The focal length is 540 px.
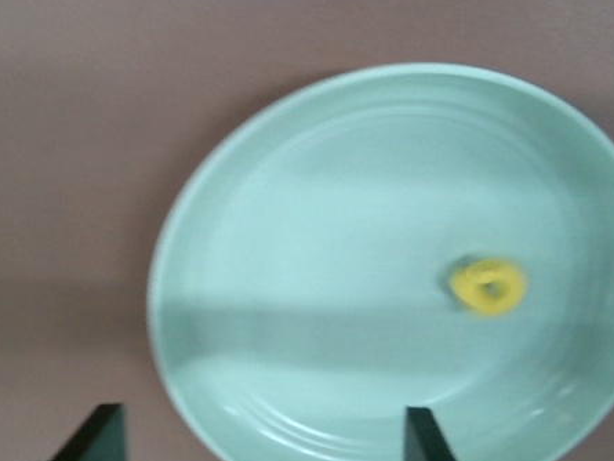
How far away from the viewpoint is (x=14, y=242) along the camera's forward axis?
218 millimetres

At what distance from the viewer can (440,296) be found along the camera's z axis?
0.749 feet

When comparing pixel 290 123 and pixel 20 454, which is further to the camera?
pixel 20 454

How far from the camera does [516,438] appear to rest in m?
0.243

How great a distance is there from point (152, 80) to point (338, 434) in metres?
0.176

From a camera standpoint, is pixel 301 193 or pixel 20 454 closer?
pixel 301 193

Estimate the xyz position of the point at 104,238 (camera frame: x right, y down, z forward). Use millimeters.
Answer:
(-83, 3, 219)

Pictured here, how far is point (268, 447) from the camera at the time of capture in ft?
0.790

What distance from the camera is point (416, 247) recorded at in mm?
220

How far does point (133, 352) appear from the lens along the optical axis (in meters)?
0.239

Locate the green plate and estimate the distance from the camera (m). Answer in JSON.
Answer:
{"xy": [316, 242], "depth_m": 0.217}

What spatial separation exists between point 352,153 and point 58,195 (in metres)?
0.118

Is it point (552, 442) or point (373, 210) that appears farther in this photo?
point (552, 442)

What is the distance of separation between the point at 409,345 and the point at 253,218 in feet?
0.297

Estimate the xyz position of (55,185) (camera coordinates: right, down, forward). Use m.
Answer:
(-0.100, -0.018, 0.210)

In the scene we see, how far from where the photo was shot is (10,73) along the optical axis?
0.639 feet

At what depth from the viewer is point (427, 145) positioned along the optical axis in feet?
0.665

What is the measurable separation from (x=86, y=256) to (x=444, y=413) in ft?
0.575
